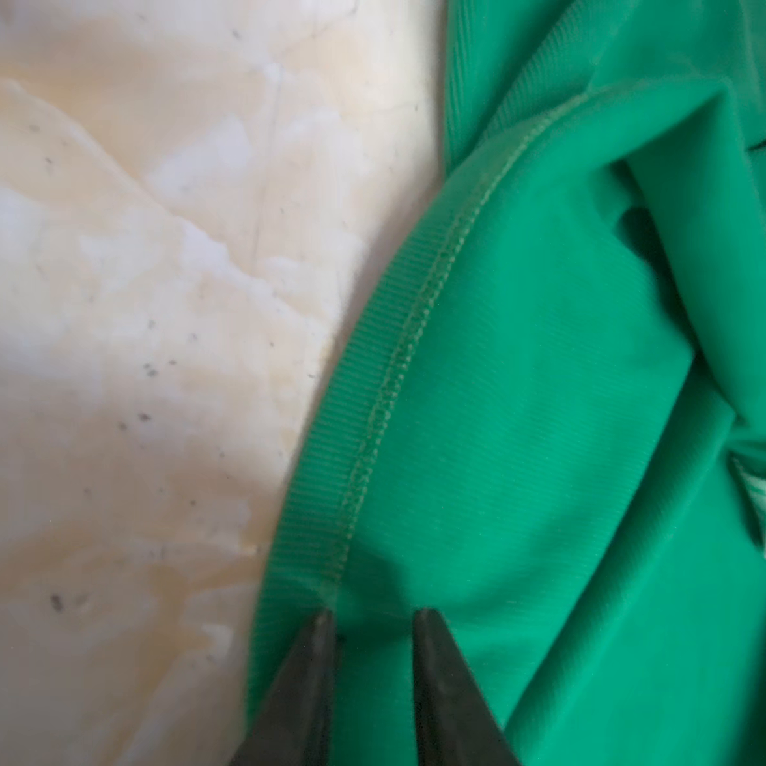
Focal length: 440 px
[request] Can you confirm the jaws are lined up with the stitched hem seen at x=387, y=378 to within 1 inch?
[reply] No.
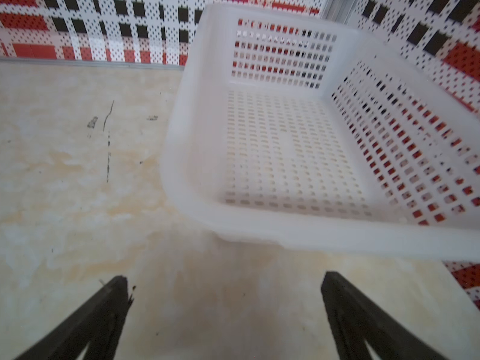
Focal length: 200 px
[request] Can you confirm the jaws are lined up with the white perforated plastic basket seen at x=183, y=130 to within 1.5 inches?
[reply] No.
